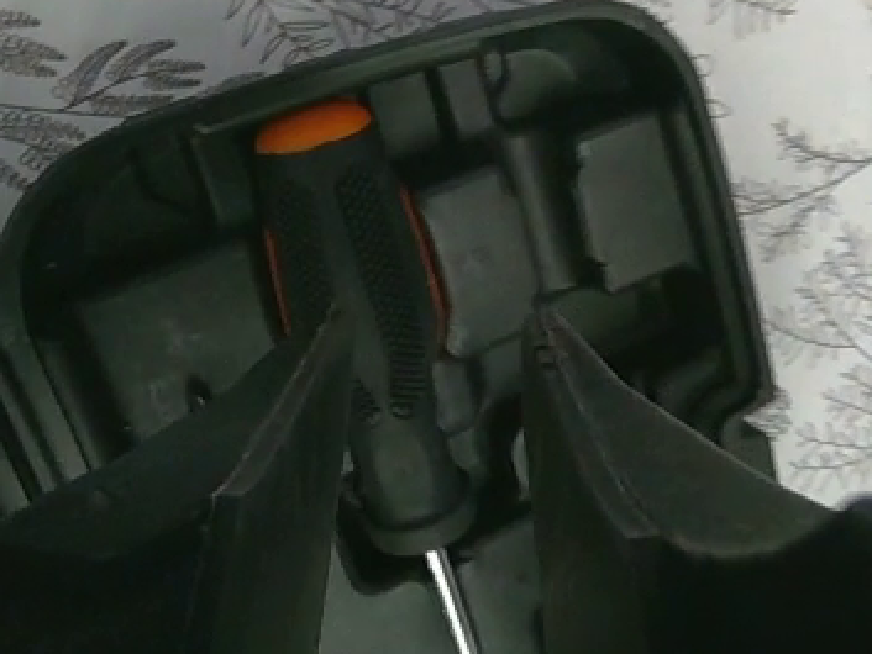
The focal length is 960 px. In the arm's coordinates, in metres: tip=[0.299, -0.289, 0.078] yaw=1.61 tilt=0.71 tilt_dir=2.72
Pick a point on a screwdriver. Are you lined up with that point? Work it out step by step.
Screwdriver: pixel (342, 230)
Going straight down, the gripper lands at: (363, 261)
Offset right in the picture ≈ -0.004 m
Offset up in the picture ≈ 0.006 m
Picture right, in the arm's axes = (cos(yaw), sin(yaw)) = (cos(1.61), sin(1.61)) = (-0.039, 0.999)
Picture up, in the arm's axes = (-sin(yaw), cos(yaw)) = (-0.999, -0.039)
Move = offset right * picture right + offset up * picture up = -0.004 * (-0.039, 0.999) + 0.006 * (-0.999, -0.039) = (-0.006, -0.004) m
Goal = tip + move = (0.299, -0.289) + (-0.006, -0.004) = (0.293, -0.293) m
Length of the move = sqrt((-0.006)^2 + (-0.004)^2) = 0.007 m
Lined up (within 0.02 m)? 0.007 < 0.02, so yes
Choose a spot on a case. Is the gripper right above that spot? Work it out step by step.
Case: pixel (552, 144)
Going straight down, the gripper lands at: (363, 261)
Offset right in the picture ≈ 0.046 m
Offset up in the picture ≈ 0.017 m
Picture right, in the arm's axes = (cos(yaw), sin(yaw)) = (cos(1.61), sin(1.61)) = (-0.039, 0.999)
Picture up, in the arm's axes = (-sin(yaw), cos(yaw)) = (-0.999, -0.039)
Move = offset right * picture right + offset up * picture up = 0.046 * (-0.039, 0.999) + 0.017 * (-0.999, -0.039) = (-0.019, 0.045) m
Goal = tip + move = (0.299, -0.289) + (-0.019, 0.045) = (0.280, -0.244) m
Length of the move = sqrt((-0.019)^2 + 0.045^2) = 0.049 m
Lined up (within 0.02 m)? 0.049 >= 0.02, so no
